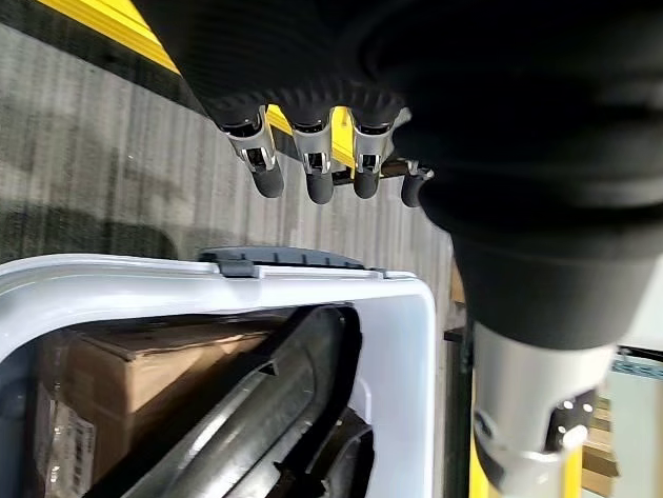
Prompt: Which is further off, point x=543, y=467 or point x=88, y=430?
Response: Point x=88, y=430.

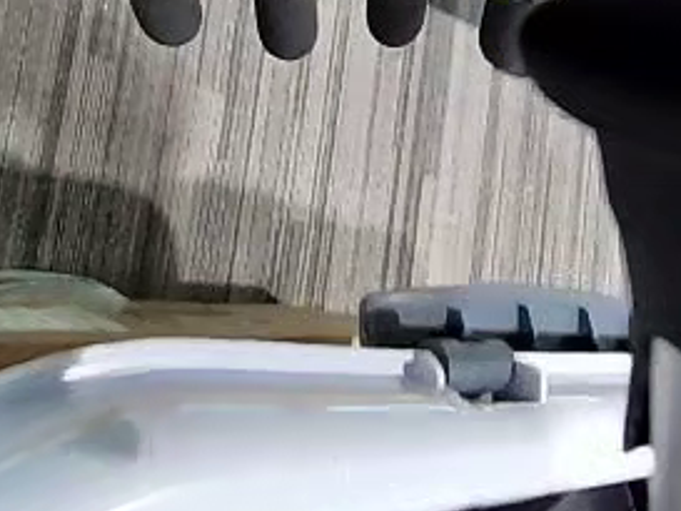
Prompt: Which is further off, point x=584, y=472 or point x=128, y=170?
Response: Point x=128, y=170.

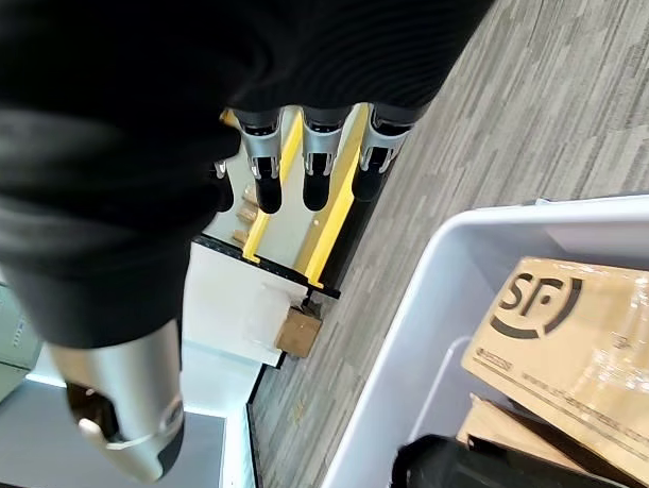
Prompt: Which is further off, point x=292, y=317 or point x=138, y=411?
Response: Point x=292, y=317.

